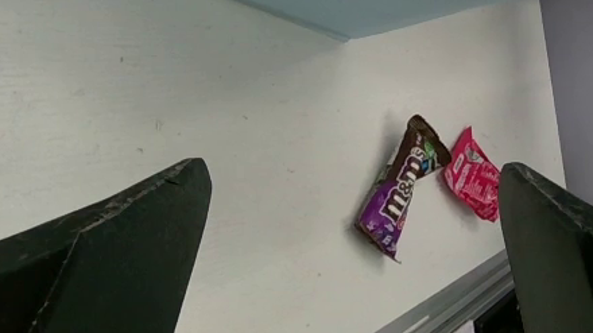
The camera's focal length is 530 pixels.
**Question:** gripper has to go left to reach the purple packet? Return a boolean.
**Answer:** false

**Question:** Tell me the distance from the viewpoint to the purple packet. I need it in cm. Roughly is fine.
**Answer:** 48 centimeters

